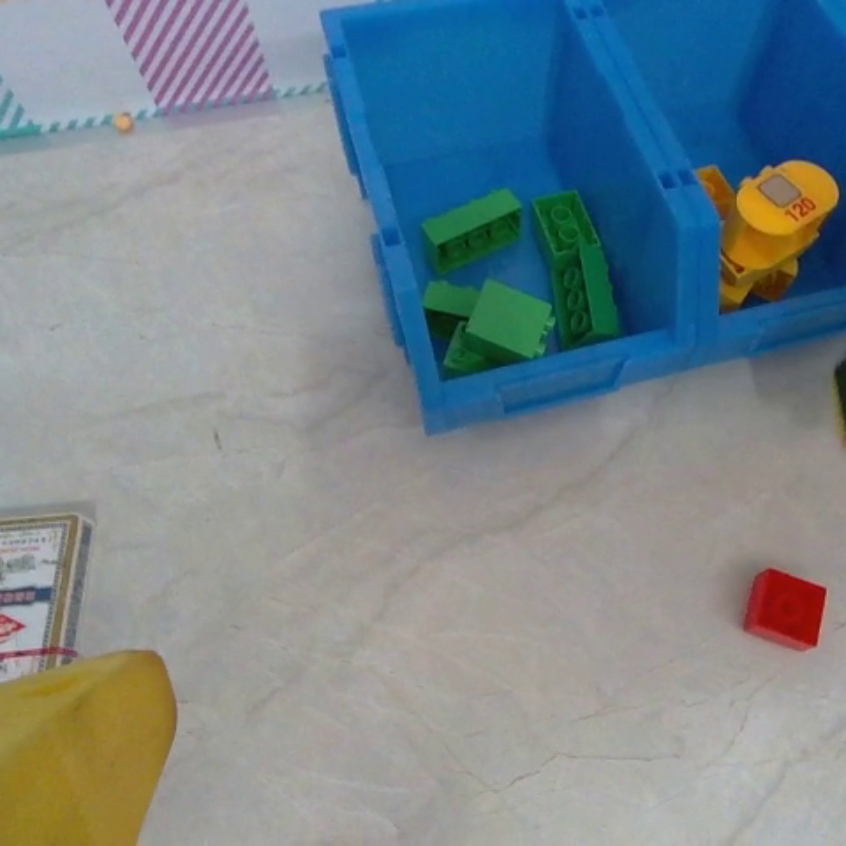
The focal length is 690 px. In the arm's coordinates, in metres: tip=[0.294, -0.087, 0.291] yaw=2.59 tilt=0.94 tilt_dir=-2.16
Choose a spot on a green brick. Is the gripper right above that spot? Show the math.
Green brick: pixel (480, 228)
Spot straight below the gripper: (483, 762)
Gap right in the image: about -0.008 m
Gap up in the image: about 0.301 m
Image right, in the arm's axes = (cos(yaw), sin(yaw)) = (cos(2.59), sin(2.59)) = (-0.852, 0.524)
Image up, in the arm's axes = (-sin(yaw), cos(yaw)) = (-0.524, -0.852)
Move = gap right * image right + gap up * image up = -0.008 * (-0.852, 0.524) + 0.301 * (-0.524, -0.852) = (-0.151, -0.261) m
Goal = tip + move = (0.294, -0.087) + (-0.151, -0.261) = (0.143, -0.348) m
Distance to move = sqrt((-0.151)^2 + (-0.261)^2) = 0.302 m
Lined up (within 0.02 m)? 0.302 >= 0.02, so no
